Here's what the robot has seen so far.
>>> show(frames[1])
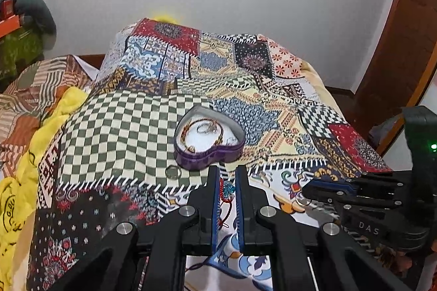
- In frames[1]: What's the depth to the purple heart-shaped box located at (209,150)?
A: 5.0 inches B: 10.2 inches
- B
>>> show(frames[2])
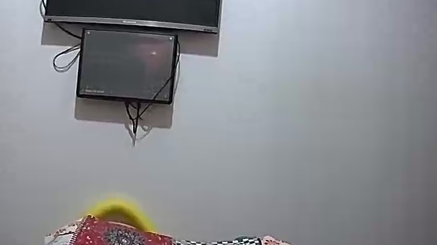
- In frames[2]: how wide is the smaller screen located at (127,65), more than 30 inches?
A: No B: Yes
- A
